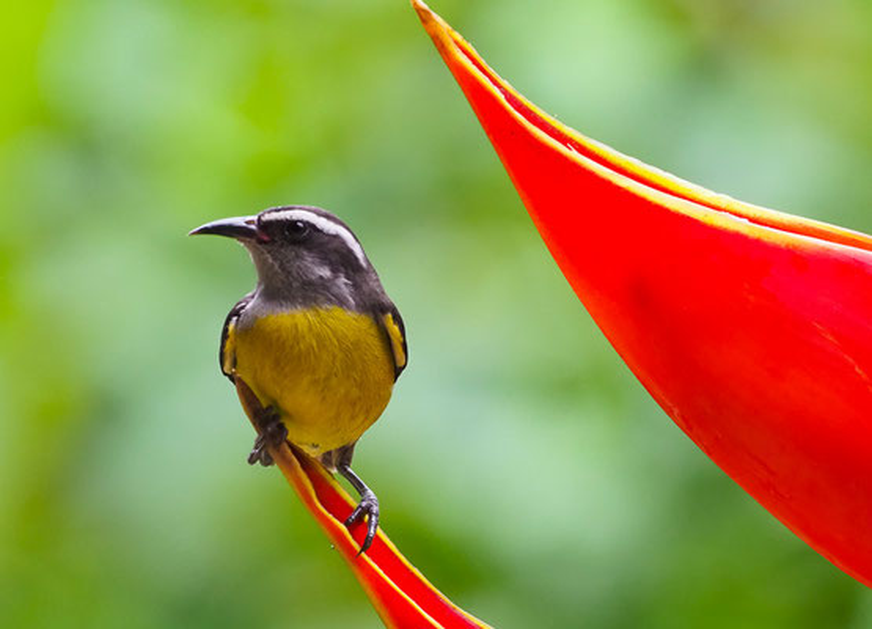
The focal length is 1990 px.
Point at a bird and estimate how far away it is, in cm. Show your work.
Pixel: (313, 340)
Opposite edges: (282, 208), (360, 551)
Span in pixels = √((360 − 282)² + (551 − 208)²) = 352 px
Real span ≈ 6.7 cm
Depth = focal length × real span / span in pixels = 1990 × 6.7 / 352 = 37.9 cm
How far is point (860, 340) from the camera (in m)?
0.301
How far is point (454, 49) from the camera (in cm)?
28.6
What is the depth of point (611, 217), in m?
0.297
